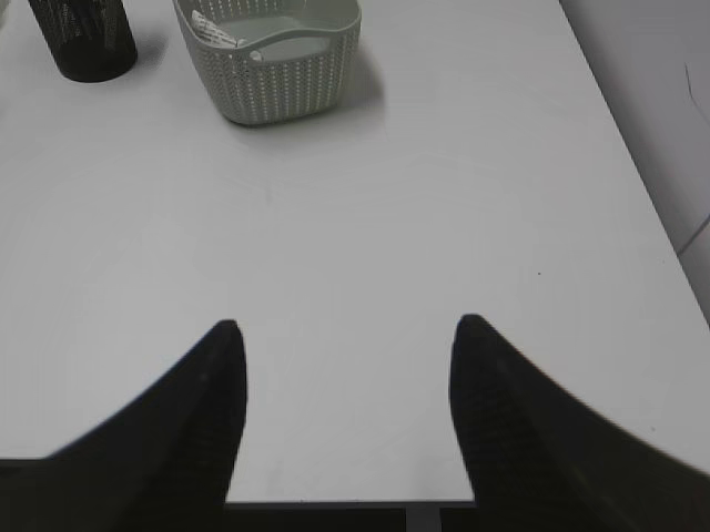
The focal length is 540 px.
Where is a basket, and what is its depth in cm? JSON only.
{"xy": [286, 71], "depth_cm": 44.6}
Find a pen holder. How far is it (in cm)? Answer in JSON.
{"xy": [87, 32], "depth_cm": 50.0}
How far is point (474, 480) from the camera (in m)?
0.107
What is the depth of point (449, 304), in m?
0.388
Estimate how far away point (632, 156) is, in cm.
50.9
